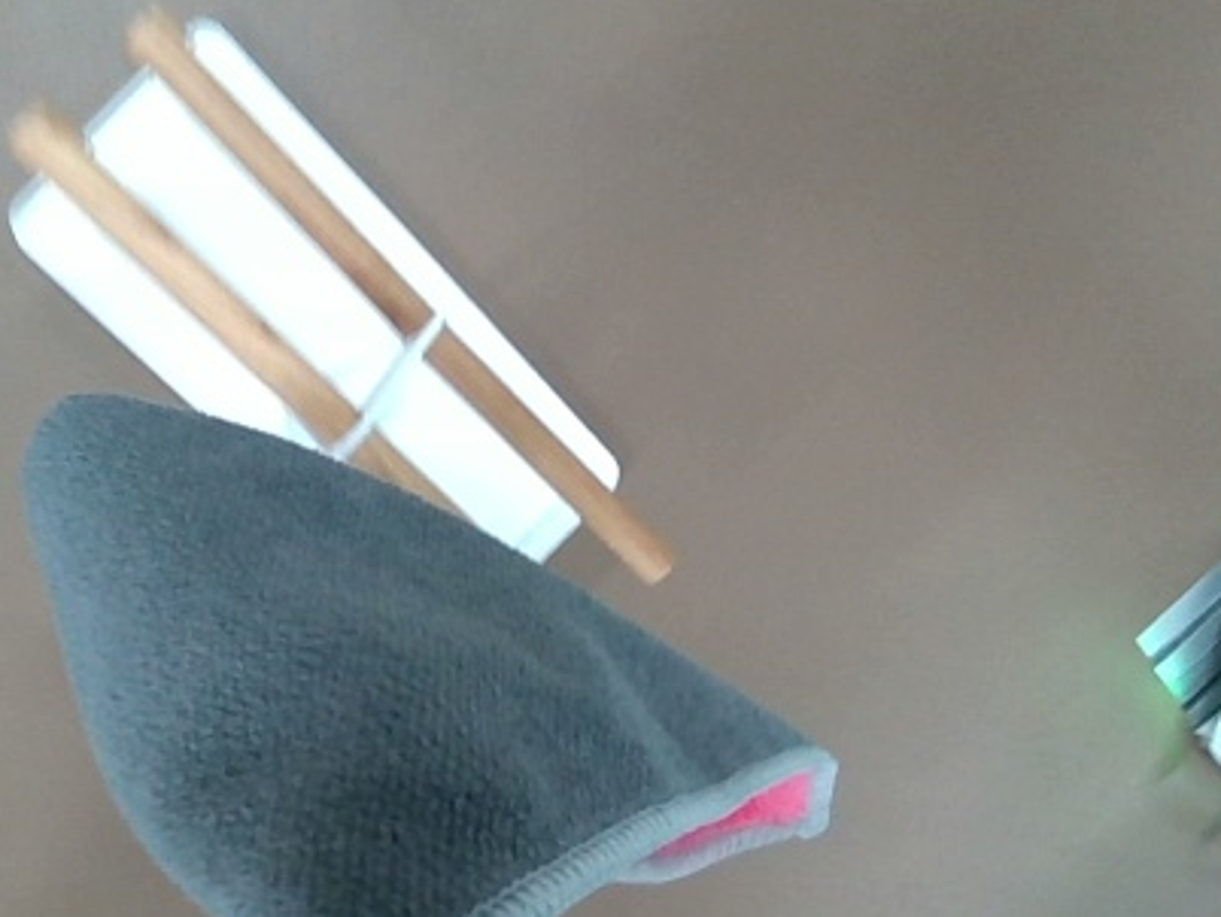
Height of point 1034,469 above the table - 0.0 cm
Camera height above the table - 46.7 cm
